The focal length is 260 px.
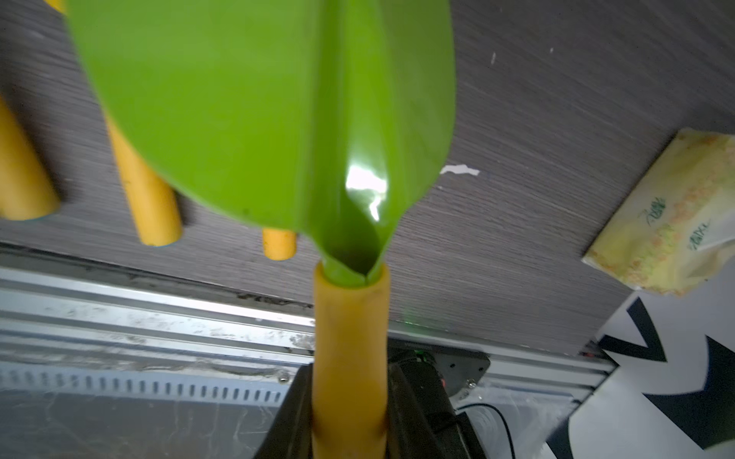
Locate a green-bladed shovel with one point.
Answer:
[259,99]

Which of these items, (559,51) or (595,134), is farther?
(595,134)

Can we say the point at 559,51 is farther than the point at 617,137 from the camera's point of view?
No

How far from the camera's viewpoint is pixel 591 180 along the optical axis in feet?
0.727

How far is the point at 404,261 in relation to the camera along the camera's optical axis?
9.15 inches

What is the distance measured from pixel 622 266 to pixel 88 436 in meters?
0.552

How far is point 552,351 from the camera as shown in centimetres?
31.9

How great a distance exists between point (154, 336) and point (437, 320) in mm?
269

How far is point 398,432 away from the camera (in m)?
0.067

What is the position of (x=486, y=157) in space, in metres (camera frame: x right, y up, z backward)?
(0.101, 0.054, -0.201)

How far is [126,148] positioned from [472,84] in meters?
0.215

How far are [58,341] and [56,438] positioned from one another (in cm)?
14.1

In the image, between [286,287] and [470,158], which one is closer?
[470,158]

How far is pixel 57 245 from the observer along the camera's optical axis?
0.620 feet

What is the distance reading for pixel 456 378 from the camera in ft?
0.962

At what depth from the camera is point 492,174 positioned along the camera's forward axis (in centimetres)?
20.7

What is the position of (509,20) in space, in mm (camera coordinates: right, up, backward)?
(97, 125, -164)

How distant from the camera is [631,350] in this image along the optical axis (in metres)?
0.342
